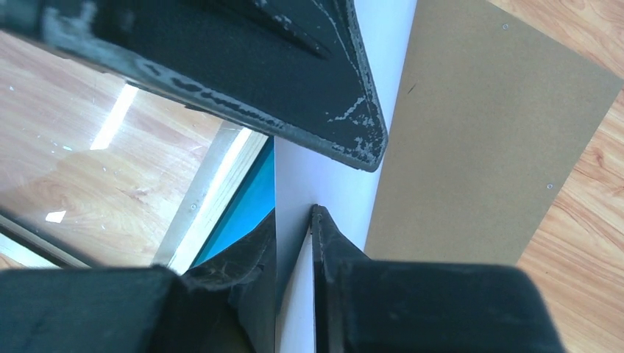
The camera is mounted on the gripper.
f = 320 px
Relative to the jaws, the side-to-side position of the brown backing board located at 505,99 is 19 centimeters right.
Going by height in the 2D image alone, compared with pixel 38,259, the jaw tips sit higher.
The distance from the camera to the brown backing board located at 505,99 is 29 centimeters.
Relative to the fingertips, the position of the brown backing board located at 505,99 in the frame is higher.
